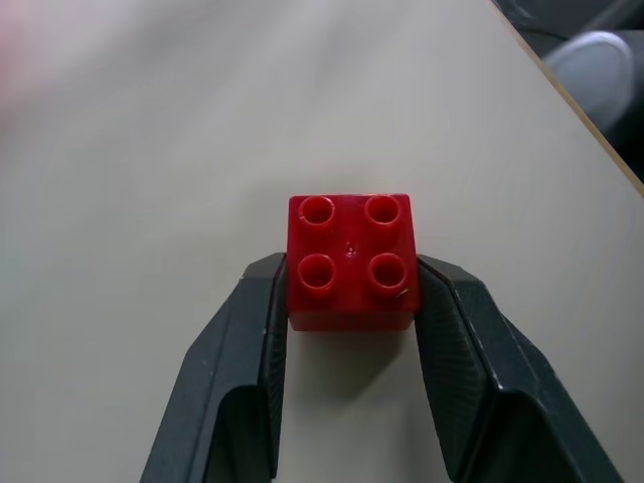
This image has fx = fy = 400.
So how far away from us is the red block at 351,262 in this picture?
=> About 9 centimetres.
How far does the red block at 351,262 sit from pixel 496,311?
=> About 3 centimetres.
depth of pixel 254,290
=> Somewhere near 8 centimetres.
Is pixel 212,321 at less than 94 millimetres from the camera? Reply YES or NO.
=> YES
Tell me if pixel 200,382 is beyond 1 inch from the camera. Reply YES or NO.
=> YES
